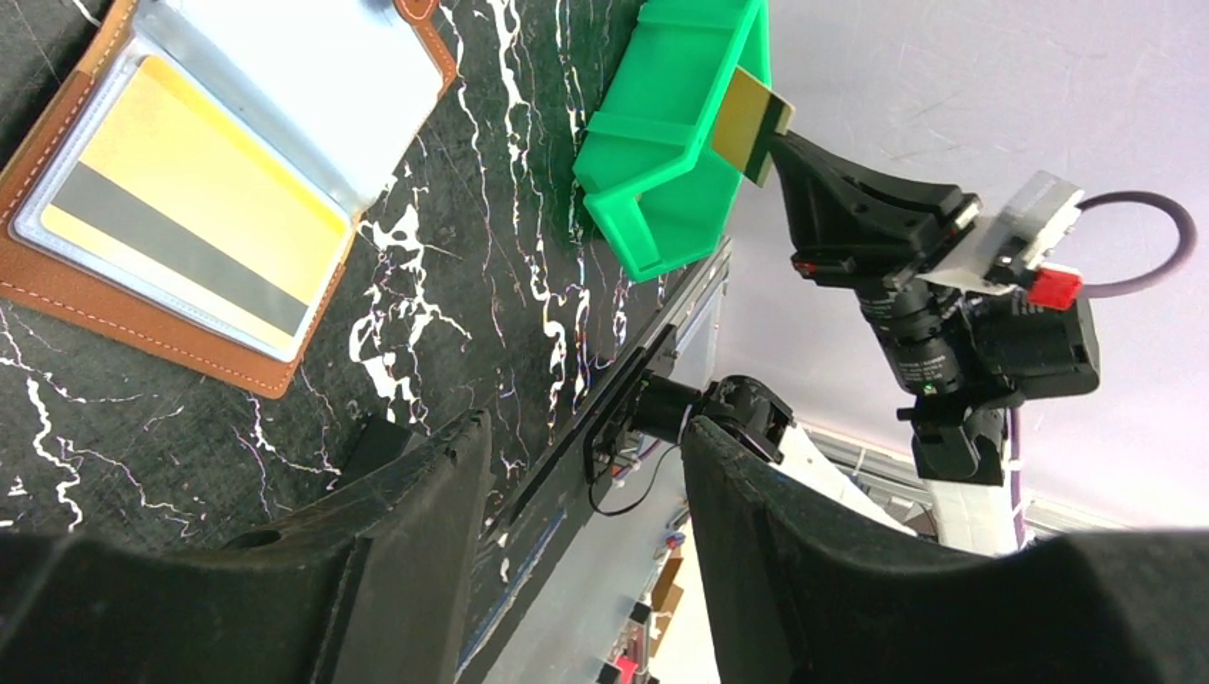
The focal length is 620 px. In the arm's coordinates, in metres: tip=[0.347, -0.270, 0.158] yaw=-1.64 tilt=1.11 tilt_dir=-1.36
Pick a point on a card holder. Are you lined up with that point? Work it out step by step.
Card holder: pixel (47, 285)
Spot straight below the gripper: (230, 295)
Offset right in the picture ≈ -0.041 m
Offset up in the picture ≈ 0.023 m
Picture right, in the arm's axes = (cos(yaw), sin(yaw)) = (cos(-1.64), sin(-1.64)) = (-0.069, -0.998)
Picture up, in the arm's axes = (-sin(yaw), cos(yaw)) = (0.998, -0.069)
Move = offset right · picture right + offset up · picture up = -0.041 · (-0.069, -0.998) + 0.023 · (0.998, -0.069) = (0.026, 0.039) m
New position = tip + move = (0.347, -0.270) + (0.026, 0.039) = (0.373, -0.231) m
Distance to move = √(0.026² + 0.039²) = 0.047 m
Lined up (within 0.02 m)? 0.047 ≥ 0.02, so no
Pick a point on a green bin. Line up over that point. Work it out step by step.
Green bin: pixel (656, 178)
Spot straight below the gripper: (230, 295)
Offset right in the picture ≈ 0.236 m
Offset up in the picture ≈ -0.030 m (as if seen from straight overhead; perspective puts the point's pixel above the landing spot)
Picture right, in the arm's axes = (cos(yaw), sin(yaw)) = (cos(-1.64), sin(-1.64)) = (-0.069, -0.998)
Picture up, in the arm's axes = (-sin(yaw), cos(yaw)) = (0.998, -0.069)
Move = offset right · picture right + offset up · picture up = 0.236 · (-0.069, -0.998) + (-0.030) · (0.998, -0.069) = (-0.046, -0.233) m
New position = tip + move = (0.347, -0.270) + (-0.046, -0.233) = (0.301, -0.503) m
Distance to move = √((-0.046)² + (-0.233)²) = 0.237 m
Lined up already (within 0.02 m)? 0.237 ≥ 0.02, so no
